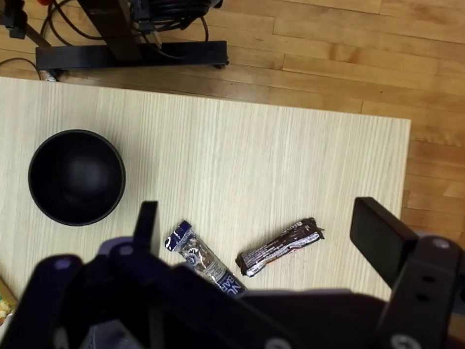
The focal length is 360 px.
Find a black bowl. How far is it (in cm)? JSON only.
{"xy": [77, 173], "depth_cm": 49.8}
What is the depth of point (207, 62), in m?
1.143
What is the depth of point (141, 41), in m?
1.086
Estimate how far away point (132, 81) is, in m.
1.216
